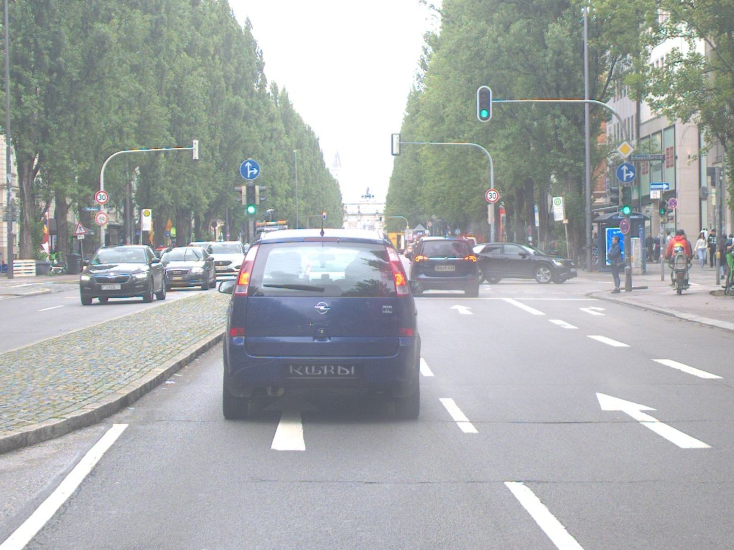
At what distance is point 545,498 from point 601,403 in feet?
19.3

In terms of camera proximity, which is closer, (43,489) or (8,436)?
(43,489)

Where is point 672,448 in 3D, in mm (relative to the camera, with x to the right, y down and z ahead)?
(2280, 1284, 13748)

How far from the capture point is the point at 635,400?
1771 centimetres

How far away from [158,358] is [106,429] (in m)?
6.65

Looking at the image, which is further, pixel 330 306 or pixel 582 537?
pixel 330 306

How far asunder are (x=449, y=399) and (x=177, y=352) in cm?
566

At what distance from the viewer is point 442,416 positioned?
16.1 m

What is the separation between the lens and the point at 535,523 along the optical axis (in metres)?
10.1

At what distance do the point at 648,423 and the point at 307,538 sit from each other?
6.50 m

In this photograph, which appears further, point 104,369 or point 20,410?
point 104,369

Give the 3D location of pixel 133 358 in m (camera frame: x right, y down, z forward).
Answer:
(-2.71, 0.96, 21.47)

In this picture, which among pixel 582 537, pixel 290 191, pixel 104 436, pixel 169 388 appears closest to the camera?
pixel 582 537

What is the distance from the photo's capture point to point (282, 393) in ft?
48.6

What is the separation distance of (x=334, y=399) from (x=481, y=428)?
123cm

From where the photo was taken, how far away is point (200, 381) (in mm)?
19416

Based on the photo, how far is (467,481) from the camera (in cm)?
1196

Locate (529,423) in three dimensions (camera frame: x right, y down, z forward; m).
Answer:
(1.37, 1.24, 15.54)

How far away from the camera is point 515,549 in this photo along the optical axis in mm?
9254

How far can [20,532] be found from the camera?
381 inches

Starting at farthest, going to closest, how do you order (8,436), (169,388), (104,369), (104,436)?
(104,369) → (169,388) → (104,436) → (8,436)

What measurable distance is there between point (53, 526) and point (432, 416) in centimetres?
551

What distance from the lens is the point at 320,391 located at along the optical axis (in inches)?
577
